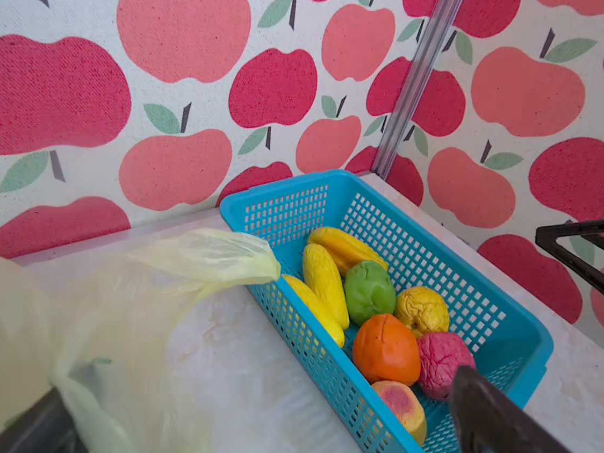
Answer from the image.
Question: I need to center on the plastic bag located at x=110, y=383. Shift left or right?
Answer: The plastic bag located at x=110, y=383? left.

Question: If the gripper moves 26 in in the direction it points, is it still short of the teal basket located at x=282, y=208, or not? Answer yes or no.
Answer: No

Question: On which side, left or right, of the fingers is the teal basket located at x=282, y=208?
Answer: Going by the photo, right.

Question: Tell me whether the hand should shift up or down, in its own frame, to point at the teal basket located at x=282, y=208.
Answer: It's down in the gripper's frame.

